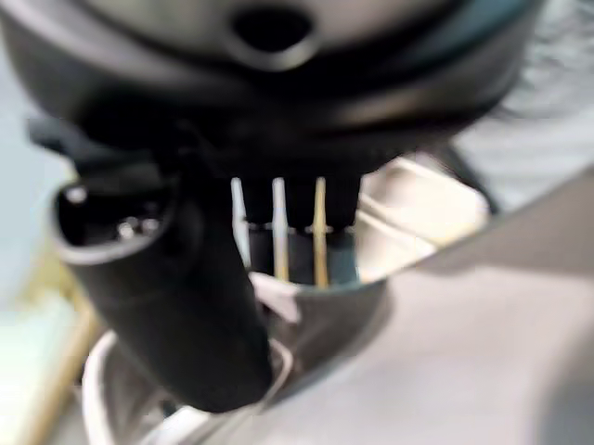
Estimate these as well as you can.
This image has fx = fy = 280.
> Find the distance between the surface at (464, 336) and the surface at (313, 391). No need to be exact.
Roughly 0.05 metres.
> how much further is the surface at (313, 391) than the surface at (174, 102) from the cam
No need to be exact.
Roughly 0.04 metres.
> Judging by depth only, is the surface at (510, 229) nearer to the viewer than the surface at (231, 130)?
No.
> Q: distance between the surface at (368, 399) and the surface at (174, 102)? No need to be exact.
Roughly 0.09 metres.
> Estimate depth: the surface at (590, 365). No need to be exact.
Roughly 0.09 metres.
> Where along the depth axis is the surface at (368, 399), counting from the camera? No need to be exact.
Roughly 0.08 metres.
